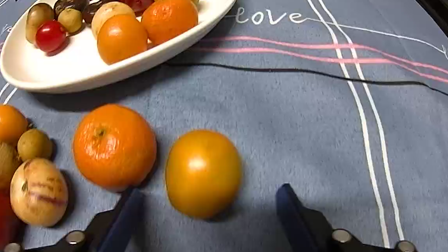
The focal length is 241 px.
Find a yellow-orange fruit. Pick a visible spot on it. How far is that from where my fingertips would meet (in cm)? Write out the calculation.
Where the fingertips would meet: pixel (211, 192), depth ~ 12.9 cm
Yellow-orange fruit: pixel (203, 172), depth ~ 9.5 cm
Ahead = object depth - fingertip depth = 9.5 - 12.9 = -3.4 cm
Right of the fingertips ~ -0.4 cm
Down from the fingertips ~ -1.8 cm
Straight-line distance = sqrt(ahead**2 + right**2 + down**2) = sqrt((-3.4)**2 + (-0.4)**2 + (-1.8)**2) = 3.9 cm
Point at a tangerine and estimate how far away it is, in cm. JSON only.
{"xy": [115, 145], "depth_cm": 10.5}
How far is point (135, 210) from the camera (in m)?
0.106
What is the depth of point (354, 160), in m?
0.125
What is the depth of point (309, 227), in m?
0.078
